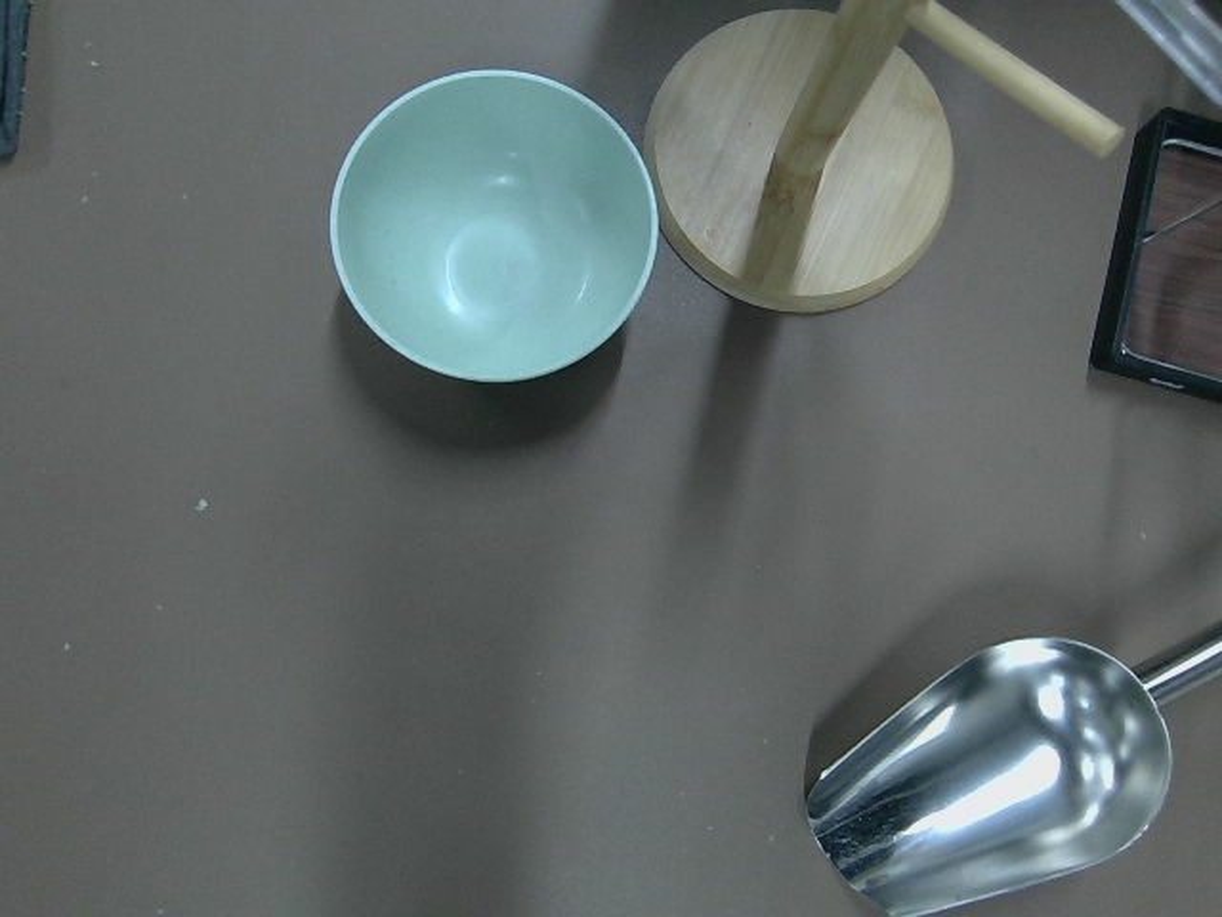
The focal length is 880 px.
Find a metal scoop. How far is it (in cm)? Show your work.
Pixel: (993, 774)
Edge pixels: (813, 827), (1161, 719)
Apparent span = sqrt((1161 - 813)^2 + (827 - 719)^2) = 364 px
Actual span ≈ 14.9 cm
Depth = focal length * actual span / apparent span = 880 * 14.9 / 364 = 36.0 cm
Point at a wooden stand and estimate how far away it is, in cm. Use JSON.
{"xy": [802, 161], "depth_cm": 40.1}
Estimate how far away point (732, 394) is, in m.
0.416
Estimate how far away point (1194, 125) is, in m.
0.430
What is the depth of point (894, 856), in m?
0.381
